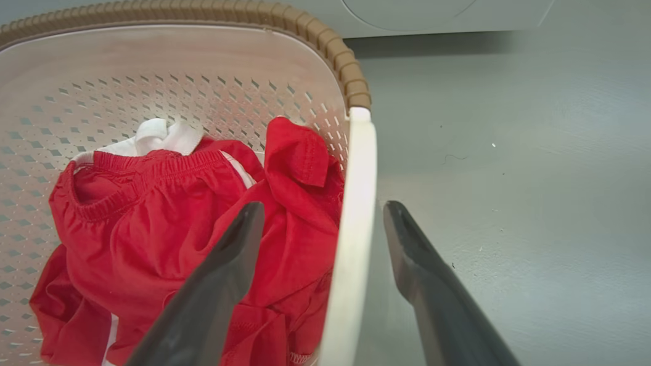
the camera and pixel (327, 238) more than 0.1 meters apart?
yes

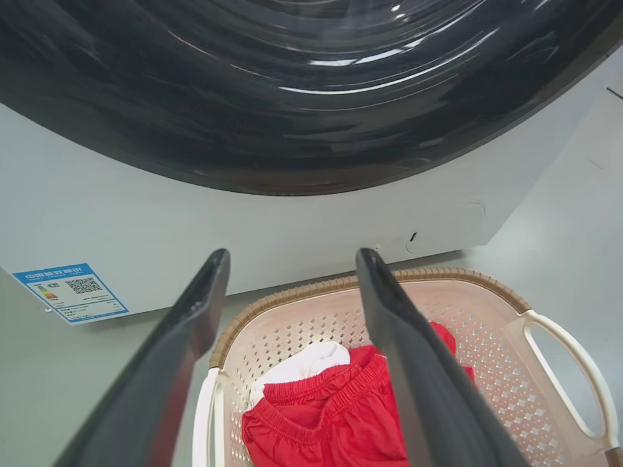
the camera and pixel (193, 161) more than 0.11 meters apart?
yes

